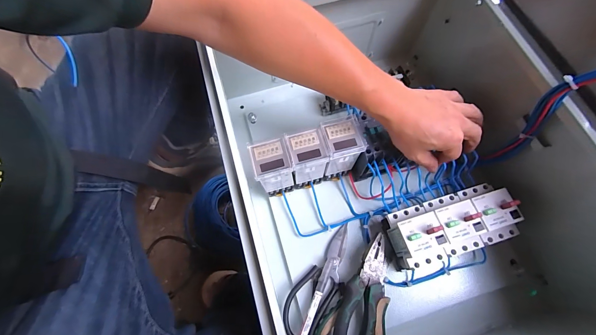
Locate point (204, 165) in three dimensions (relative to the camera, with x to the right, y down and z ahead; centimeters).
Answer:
(-24.8, -0.4, 73.5)

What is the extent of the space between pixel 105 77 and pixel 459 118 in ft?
1.53

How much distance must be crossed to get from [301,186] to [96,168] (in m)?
0.29

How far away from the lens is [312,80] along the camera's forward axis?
304 millimetres

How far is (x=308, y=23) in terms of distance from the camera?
274mm

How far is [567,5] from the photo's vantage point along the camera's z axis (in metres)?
0.33

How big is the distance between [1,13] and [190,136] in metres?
0.44

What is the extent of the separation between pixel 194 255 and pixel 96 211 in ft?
1.29

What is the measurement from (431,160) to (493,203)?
10.5cm

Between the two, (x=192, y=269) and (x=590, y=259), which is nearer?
(x=590, y=259)

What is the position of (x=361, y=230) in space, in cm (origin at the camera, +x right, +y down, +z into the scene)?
(10.2, 10.1, 43.9)

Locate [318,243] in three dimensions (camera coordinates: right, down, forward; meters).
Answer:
(0.032, 0.118, 0.429)

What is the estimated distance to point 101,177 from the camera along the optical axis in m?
0.37

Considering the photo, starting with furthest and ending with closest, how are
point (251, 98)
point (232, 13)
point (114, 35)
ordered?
point (251, 98) > point (114, 35) > point (232, 13)

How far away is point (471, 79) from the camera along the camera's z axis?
53.4 cm

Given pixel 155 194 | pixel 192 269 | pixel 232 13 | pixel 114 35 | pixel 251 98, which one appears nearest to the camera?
pixel 232 13

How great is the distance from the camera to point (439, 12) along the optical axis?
18.63 inches

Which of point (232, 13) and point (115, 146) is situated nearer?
point (232, 13)

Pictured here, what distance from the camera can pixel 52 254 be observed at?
1.067ft

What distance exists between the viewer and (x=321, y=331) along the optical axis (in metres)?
0.37

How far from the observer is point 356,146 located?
0.37 meters

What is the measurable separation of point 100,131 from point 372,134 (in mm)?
376

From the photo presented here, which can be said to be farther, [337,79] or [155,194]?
[155,194]
